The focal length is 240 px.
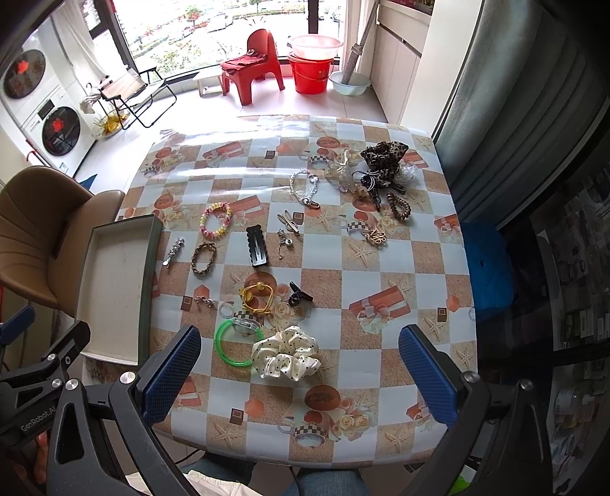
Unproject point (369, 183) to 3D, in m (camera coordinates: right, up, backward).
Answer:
(0.141, 0.153, -0.435)

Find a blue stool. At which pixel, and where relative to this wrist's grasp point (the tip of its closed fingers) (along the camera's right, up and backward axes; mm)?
(486, 263), offset (550, 29, -398)

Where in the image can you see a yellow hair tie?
(257, 298)

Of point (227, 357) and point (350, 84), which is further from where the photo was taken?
point (350, 84)

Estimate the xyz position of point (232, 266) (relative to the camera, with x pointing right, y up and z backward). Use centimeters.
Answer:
(-11.3, -1.1, -38.9)

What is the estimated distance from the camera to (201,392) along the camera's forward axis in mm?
310

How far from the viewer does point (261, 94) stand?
1.518 metres

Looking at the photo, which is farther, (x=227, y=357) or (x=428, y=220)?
(x=428, y=220)

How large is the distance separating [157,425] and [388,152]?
26.98 inches

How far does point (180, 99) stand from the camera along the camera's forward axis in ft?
5.254

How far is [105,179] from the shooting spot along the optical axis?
4.211ft

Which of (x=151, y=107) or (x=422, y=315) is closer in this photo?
(x=422, y=315)

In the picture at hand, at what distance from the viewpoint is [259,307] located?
363 mm

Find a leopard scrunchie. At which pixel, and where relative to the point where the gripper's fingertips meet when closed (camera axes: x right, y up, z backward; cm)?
(383, 156), offset (17.0, 24.7, -29.1)

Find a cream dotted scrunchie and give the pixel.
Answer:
(286, 352)

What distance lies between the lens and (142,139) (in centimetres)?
141.5

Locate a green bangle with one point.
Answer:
(232,343)

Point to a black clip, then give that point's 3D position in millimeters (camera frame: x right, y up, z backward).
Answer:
[256, 246], at (-73, 24, -397)

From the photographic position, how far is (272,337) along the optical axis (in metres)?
0.321

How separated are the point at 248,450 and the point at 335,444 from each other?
0.132m

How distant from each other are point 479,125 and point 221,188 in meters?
0.582

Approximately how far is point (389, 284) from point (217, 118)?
5.519 feet

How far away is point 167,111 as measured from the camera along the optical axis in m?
1.535
